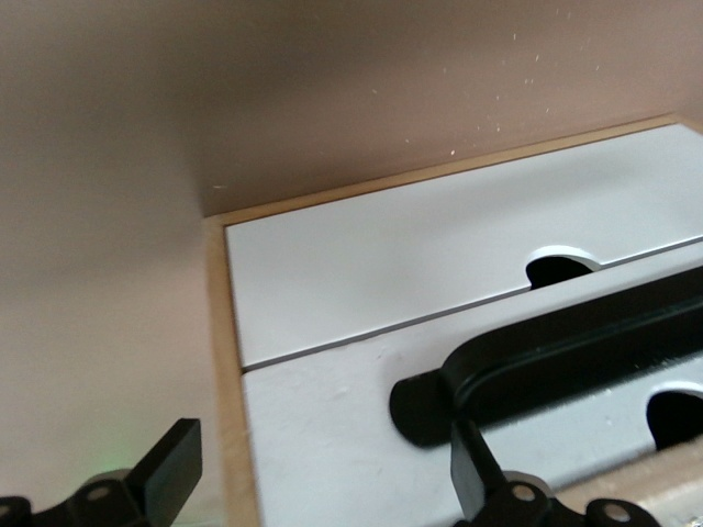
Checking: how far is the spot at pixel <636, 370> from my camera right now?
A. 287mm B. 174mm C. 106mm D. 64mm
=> B.
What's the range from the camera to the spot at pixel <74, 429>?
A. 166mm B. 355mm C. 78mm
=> B.
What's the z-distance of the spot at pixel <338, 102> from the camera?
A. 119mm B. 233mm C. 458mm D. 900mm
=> B.
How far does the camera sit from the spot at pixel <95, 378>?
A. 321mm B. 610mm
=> A.
